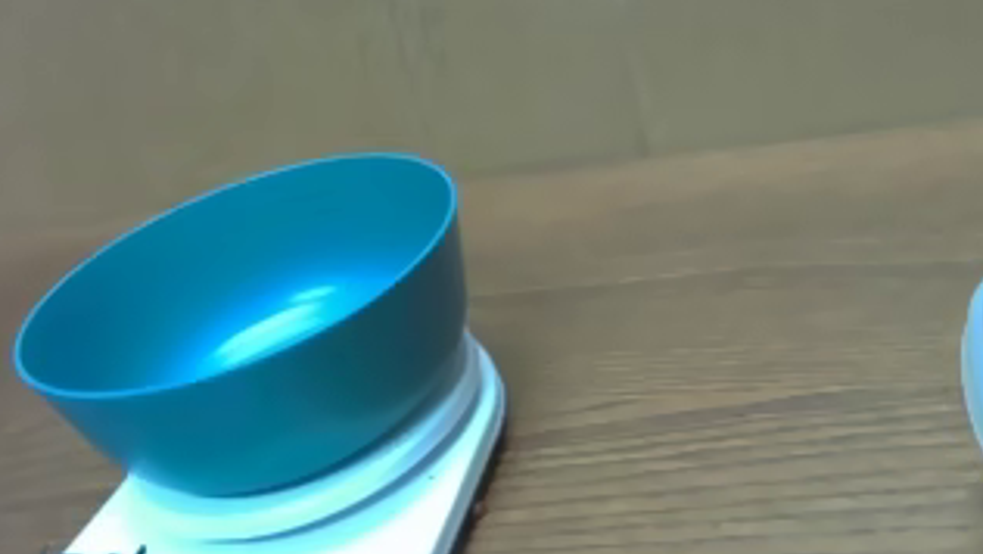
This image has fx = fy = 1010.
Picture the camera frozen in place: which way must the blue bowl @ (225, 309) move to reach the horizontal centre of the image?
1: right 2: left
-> 1
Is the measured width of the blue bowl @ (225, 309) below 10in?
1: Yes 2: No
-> 1
